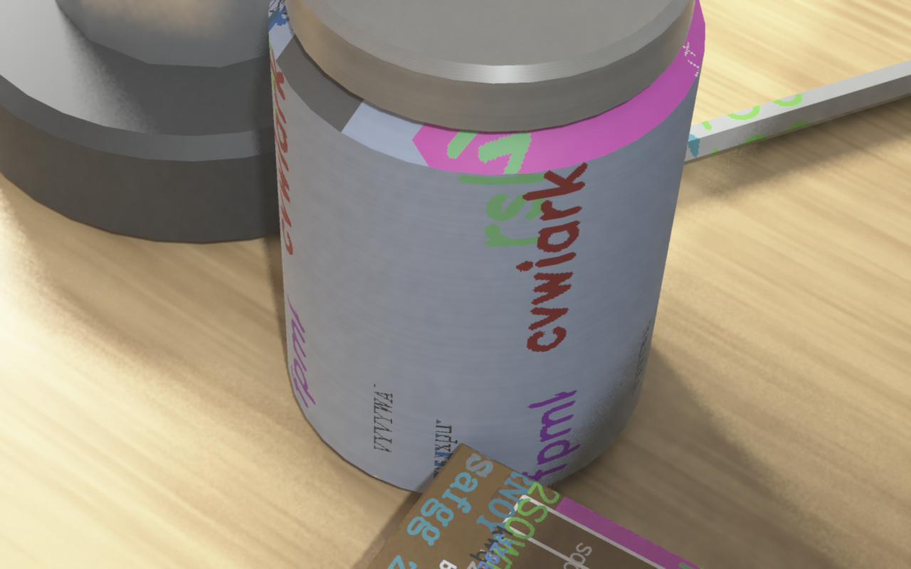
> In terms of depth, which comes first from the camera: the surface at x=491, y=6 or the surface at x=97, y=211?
surface at x=491, y=6
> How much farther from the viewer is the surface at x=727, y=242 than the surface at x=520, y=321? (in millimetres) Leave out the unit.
101
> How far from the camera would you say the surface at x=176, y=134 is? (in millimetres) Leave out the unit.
409
